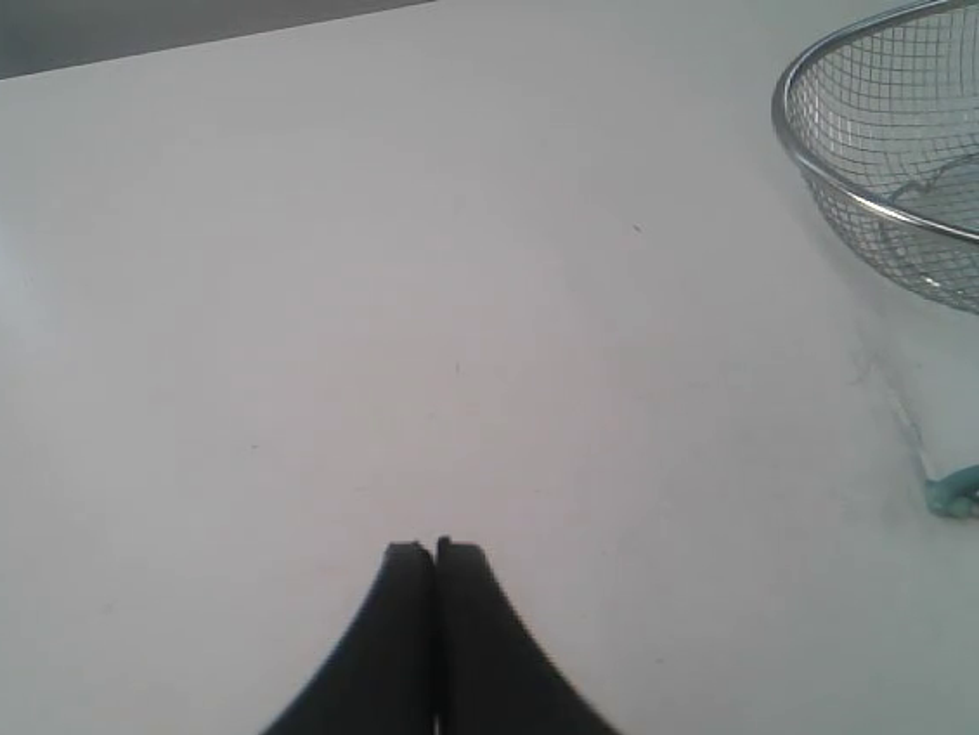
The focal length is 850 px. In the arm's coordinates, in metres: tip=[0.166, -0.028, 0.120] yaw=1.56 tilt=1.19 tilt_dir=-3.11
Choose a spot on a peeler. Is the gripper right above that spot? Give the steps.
Peeler: pixel (957, 493)
Spot straight below the gripper: below the picture
Error right in the picture ≈ 0.154 m
Error up in the picture ≈ 0.109 m
Picture right, in the arm's axes = (cos(yaw), sin(yaw)) = (cos(1.56), sin(1.56)) = (0.011, 1.000)
Picture up, in the arm's axes = (-sin(yaw), cos(yaw)) = (-1.000, 0.011)
Move = error right * picture right + error up * picture up = 0.154 * (0.011, 1.000) + 0.109 * (-1.000, 0.011) = (-0.107, 0.155) m
Target = tip + move = (0.166, -0.028) + (-0.107, 0.155) = (0.059, 0.127) m
Distance to move = sqrt((-0.107)^2 + 0.155^2) = 0.188 m
Lined up (within 0.02 m)? 0.188 >= 0.02, so no
